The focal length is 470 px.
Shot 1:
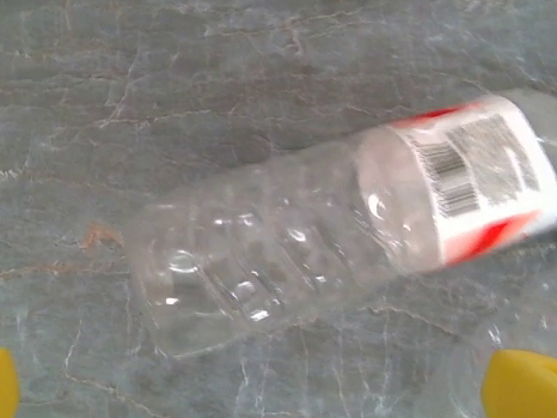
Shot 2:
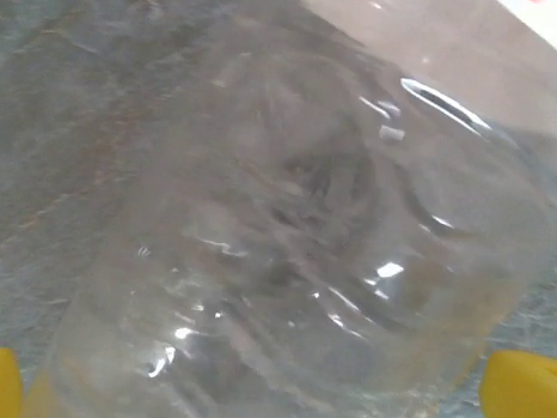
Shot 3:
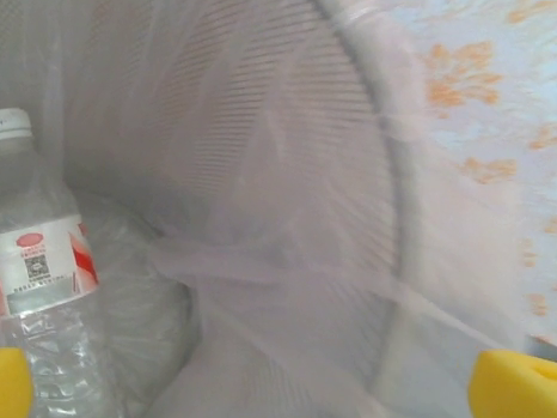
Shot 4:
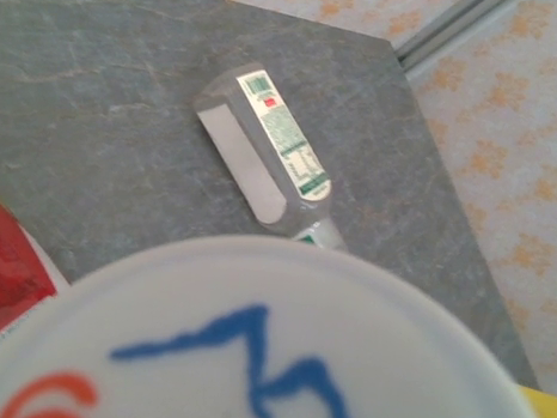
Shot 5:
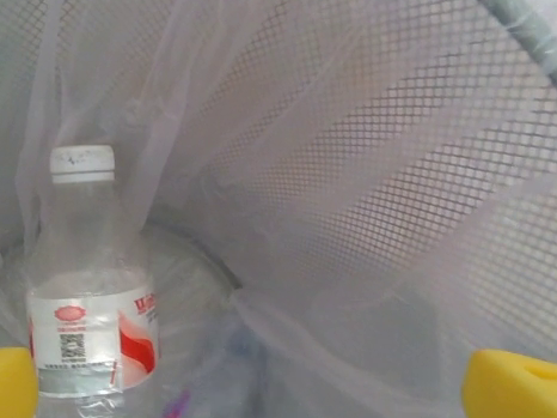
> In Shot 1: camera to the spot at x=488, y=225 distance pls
17.2cm, roughly.
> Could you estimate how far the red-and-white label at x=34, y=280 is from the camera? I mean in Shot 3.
25.9cm or so.
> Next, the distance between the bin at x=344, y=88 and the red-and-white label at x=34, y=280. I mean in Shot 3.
About 20.2cm.
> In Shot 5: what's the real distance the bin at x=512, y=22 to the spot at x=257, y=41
Roughly 8.2cm.
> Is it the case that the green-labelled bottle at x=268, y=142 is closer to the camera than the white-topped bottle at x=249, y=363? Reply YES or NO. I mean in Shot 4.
NO
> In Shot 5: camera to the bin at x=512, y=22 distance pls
Maybe 13.5cm.
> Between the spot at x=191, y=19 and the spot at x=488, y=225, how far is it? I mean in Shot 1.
Approximately 17.0cm.
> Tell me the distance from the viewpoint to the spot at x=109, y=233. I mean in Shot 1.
Maybe 21.4cm.
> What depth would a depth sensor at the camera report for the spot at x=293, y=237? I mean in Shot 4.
Estimated at 39.7cm.
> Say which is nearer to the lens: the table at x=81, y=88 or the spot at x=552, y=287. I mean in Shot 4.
The table at x=81, y=88 is closer.
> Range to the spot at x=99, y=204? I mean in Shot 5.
About 23.7cm from the camera.
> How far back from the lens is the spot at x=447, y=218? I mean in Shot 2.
I'd estimate 11.9cm.
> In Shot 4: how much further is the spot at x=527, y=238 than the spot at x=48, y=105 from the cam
Roughly 31.4cm.
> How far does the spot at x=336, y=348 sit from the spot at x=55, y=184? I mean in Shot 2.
Looks like 8.9cm.
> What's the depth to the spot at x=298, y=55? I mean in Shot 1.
24.0cm from the camera.
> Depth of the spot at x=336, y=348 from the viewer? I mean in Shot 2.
About 12.5cm from the camera.
